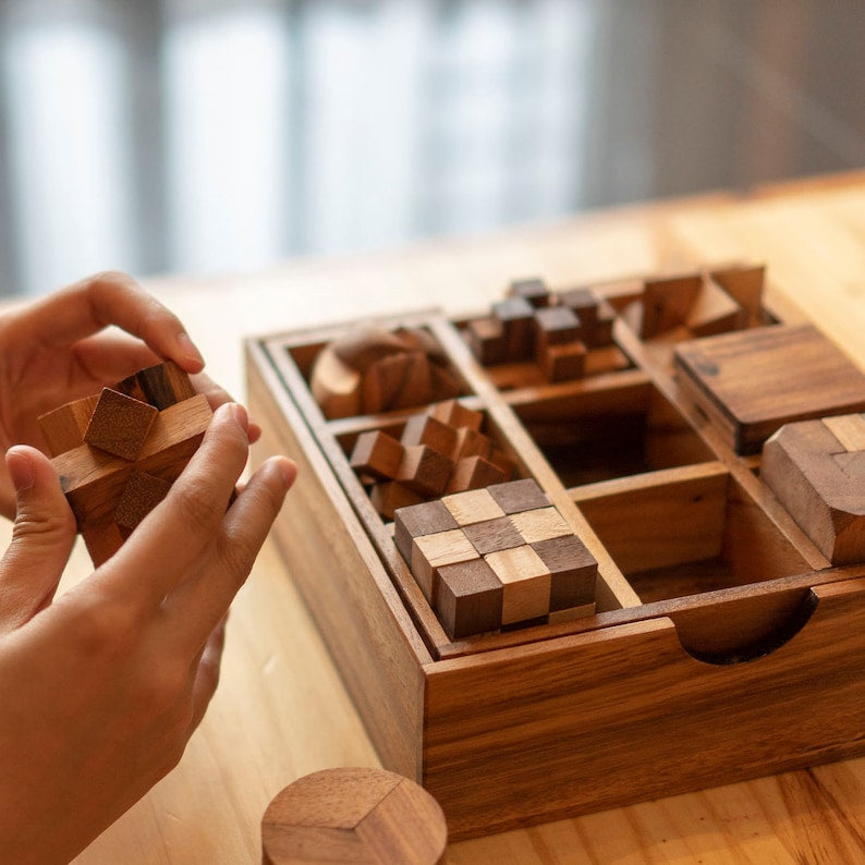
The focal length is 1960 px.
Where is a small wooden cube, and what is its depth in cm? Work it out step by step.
Pixel: (468, 598)
Endpoints: (466, 562), (471, 634)
Size in the image = √((471 - 466)² + (634 - 562)²) = 72 px
Actual size ≈ 2.4 cm
Depth = focal length · actual size / size in the image = 1960 · 2.4 / 72 = 65.3 cm
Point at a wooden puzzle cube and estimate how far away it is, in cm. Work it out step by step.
Pixel: (124, 451)
Endpoints: (76, 523), (179, 368)
Size in the image = √((179 - 76)² + (523 - 368)²) = 186 px
Actual size ≈ 6.2 cm
Depth = focal length · actual size / size in the image = 1960 · 6.2 / 186 = 65.3 cm
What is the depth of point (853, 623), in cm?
67.5
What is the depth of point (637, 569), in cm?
75.6
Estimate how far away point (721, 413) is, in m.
0.75
